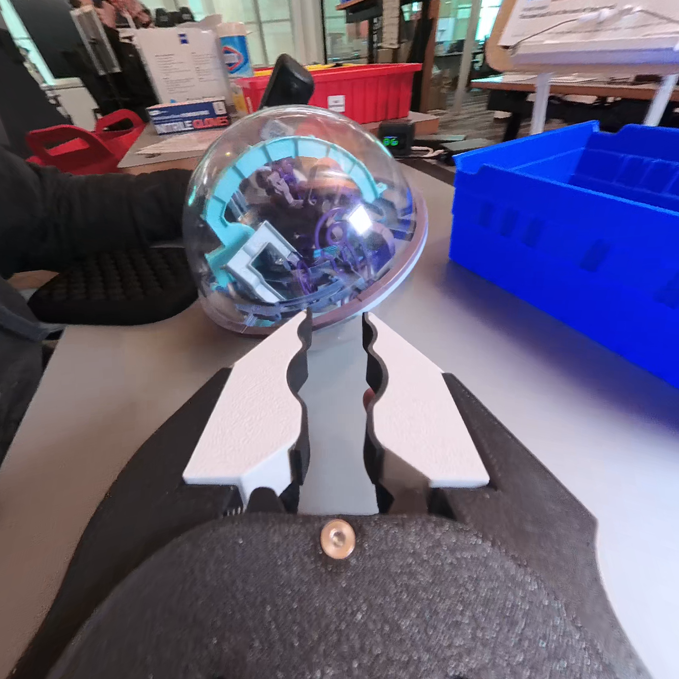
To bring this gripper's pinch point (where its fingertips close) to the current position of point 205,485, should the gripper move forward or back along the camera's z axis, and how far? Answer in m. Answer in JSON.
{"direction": "back", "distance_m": 0.091}

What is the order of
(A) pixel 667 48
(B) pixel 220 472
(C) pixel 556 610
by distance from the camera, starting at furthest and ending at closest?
(A) pixel 667 48 → (B) pixel 220 472 → (C) pixel 556 610

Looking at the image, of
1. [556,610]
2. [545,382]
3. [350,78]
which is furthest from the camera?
[350,78]

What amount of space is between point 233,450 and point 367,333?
0.07m

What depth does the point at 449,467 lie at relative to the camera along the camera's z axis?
65 millimetres

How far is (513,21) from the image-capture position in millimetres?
380

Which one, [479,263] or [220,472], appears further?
[479,263]

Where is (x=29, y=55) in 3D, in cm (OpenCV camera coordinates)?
(-433.2, -396.1, 397.6)

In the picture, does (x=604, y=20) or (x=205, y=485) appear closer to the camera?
(x=205, y=485)

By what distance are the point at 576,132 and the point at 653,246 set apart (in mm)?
238

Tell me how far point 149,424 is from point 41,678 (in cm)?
18.8

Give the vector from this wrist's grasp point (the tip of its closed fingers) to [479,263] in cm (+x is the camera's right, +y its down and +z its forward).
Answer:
(14.3, -6.4, 13.9)

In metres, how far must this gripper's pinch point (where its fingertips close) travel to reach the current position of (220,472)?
0.10

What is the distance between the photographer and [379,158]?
0.533 ft

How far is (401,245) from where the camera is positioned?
159 mm

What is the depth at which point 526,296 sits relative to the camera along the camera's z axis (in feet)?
0.85

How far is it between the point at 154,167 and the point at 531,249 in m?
0.69

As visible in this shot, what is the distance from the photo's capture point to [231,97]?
3.156 feet

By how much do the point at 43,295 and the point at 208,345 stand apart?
20.3cm

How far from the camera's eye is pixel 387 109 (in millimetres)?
729

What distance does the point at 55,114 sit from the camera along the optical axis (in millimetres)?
983

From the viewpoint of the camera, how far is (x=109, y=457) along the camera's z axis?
18.5 cm

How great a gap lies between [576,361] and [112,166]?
1.17 metres

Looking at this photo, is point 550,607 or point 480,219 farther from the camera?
point 480,219

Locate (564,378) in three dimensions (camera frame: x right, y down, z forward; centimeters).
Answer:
(16.2, 2.8, 20.5)

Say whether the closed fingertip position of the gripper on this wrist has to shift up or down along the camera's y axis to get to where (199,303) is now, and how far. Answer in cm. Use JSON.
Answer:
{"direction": "up", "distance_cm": 2.3}

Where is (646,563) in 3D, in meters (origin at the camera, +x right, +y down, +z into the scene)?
(0.141, 0.103, 0.131)
